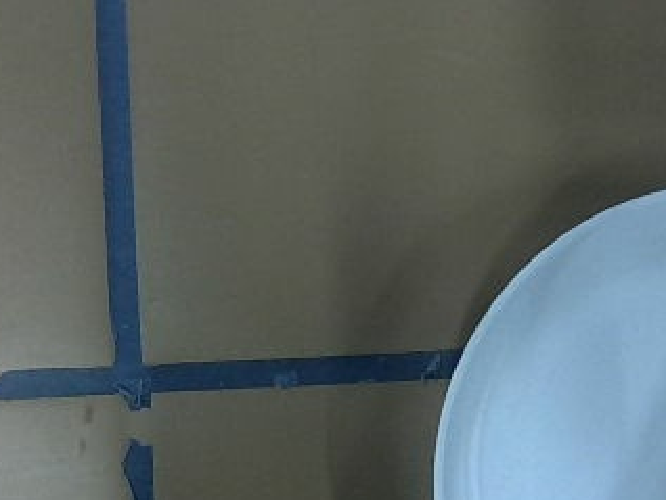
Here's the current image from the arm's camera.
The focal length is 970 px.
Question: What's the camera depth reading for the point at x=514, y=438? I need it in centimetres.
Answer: 34.2 centimeters

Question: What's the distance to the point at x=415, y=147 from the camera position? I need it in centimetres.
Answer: 34.2 centimeters

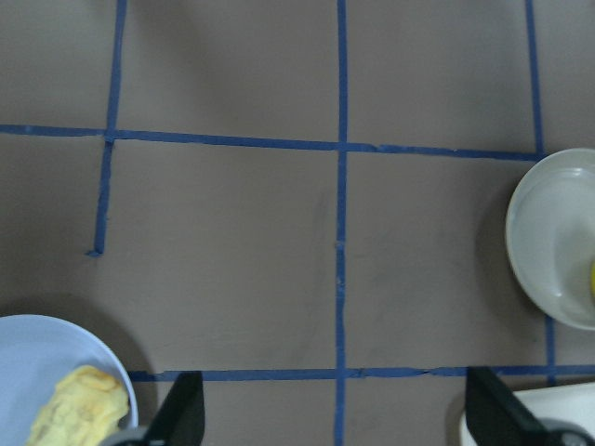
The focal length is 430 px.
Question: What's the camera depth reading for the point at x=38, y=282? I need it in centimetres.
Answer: 41.3 centimeters

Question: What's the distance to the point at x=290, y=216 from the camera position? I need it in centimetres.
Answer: 45.5 centimeters

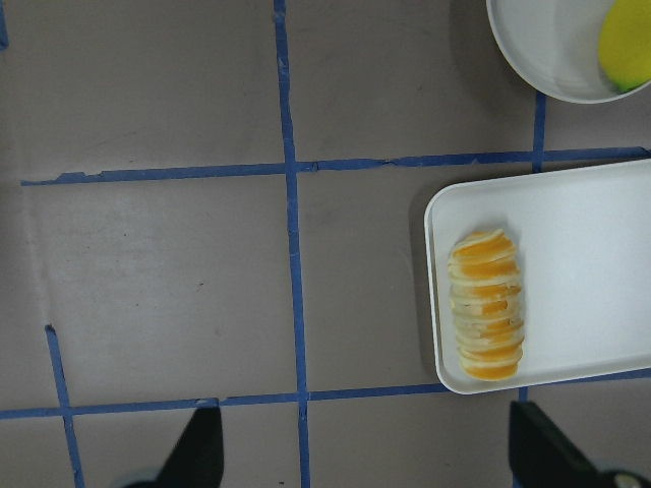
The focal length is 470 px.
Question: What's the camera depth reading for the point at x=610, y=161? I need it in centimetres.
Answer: 45.6 centimeters

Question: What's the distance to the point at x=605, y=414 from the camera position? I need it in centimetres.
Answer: 51.7 centimeters

